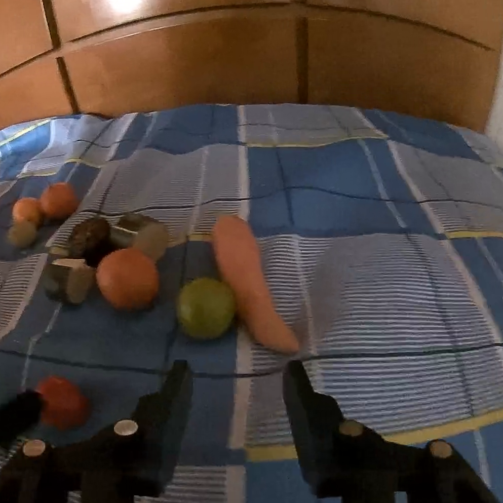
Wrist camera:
Query: Assess: is the green lime narrow enough for a finger spread of 1 cm? Return a boolean.
Result: False
Query: Which horizontal direction in the frame leads the blue checked bed cover at column 439, row 301 to the green lime?
Result: left
Query: What horizontal direction, left or right, takes the blue checked bed cover at column 439, row 301 to the carrot in this picture?
Result: left
